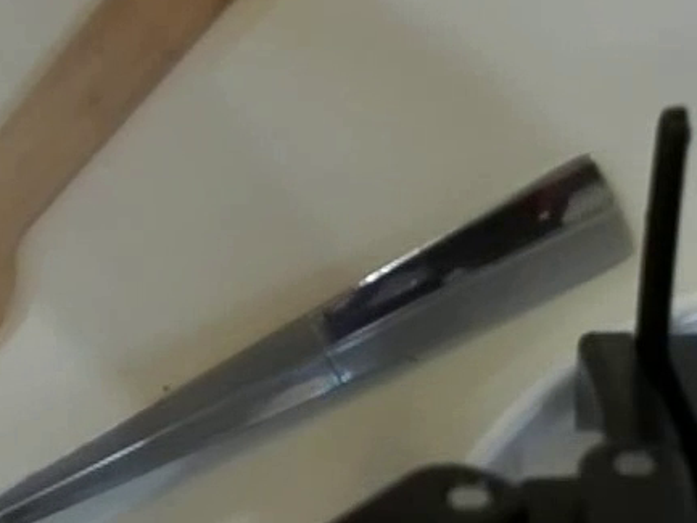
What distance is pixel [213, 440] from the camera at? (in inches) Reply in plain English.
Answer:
Close to 8.0 inches.
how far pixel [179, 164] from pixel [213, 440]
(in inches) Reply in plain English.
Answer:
Approximately 1.9 inches.
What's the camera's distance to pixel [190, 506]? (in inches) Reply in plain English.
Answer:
I'd say 8.3 inches.
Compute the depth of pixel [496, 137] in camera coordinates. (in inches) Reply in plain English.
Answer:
It's roughly 7.6 inches from the lens.
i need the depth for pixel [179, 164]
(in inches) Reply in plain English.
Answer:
About 7.8 inches from the camera.
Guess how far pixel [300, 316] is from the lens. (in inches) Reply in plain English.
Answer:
The camera is 7.9 inches from pixel [300, 316].
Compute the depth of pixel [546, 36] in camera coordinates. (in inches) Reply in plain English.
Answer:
I'd estimate 7.5 inches.
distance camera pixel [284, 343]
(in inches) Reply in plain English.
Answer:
The depth is 7.8 inches.
